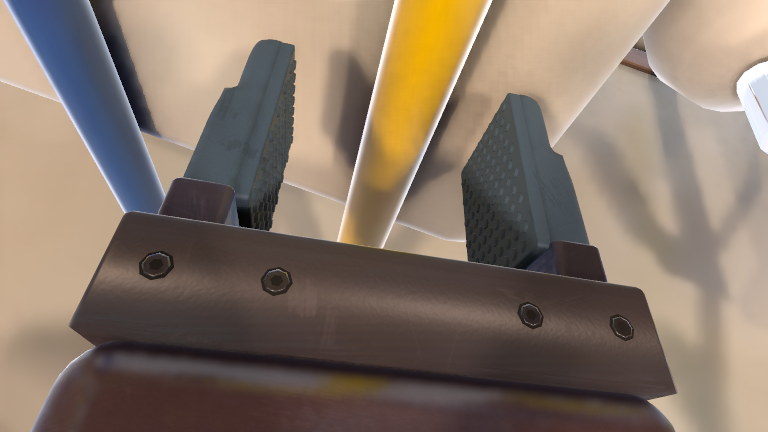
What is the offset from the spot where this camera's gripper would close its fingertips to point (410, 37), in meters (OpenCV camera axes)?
(0.005, -0.015, -0.024)

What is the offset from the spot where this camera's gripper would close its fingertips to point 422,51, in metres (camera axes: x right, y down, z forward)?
(0.008, -0.011, -0.024)

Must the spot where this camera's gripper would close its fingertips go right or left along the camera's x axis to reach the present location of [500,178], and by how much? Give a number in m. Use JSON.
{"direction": "right", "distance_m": 0.030}

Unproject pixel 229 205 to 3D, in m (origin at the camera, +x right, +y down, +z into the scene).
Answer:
(-0.029, -0.002, 0.076)

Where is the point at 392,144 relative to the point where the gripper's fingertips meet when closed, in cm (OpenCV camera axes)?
(0.1, 0.8, 0.5)

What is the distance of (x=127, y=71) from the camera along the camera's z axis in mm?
174

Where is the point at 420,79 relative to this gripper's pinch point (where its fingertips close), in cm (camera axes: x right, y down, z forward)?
(0.8, -0.7, -1.7)

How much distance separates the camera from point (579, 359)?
67mm

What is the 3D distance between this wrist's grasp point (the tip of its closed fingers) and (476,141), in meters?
0.041

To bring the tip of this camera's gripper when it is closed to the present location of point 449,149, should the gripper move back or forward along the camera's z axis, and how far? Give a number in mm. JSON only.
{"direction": "forward", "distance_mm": 31}

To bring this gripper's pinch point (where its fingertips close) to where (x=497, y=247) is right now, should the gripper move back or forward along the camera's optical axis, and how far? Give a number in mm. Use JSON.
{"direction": "back", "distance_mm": 20}

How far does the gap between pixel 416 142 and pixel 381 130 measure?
12mm

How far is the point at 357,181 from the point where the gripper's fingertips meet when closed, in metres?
0.037

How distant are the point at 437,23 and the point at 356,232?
4.08 inches

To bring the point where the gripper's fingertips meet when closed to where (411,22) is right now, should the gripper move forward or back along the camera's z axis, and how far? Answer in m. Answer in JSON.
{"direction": "back", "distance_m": 0.027}

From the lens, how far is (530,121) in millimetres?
110

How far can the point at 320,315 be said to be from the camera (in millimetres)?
61

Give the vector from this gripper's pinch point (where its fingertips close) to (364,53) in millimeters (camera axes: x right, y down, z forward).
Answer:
(-9, -24, 8)

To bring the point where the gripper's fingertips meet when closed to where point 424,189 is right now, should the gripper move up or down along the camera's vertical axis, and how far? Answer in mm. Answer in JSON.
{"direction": "down", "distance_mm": 19}

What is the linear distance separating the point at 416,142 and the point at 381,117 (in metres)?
0.014
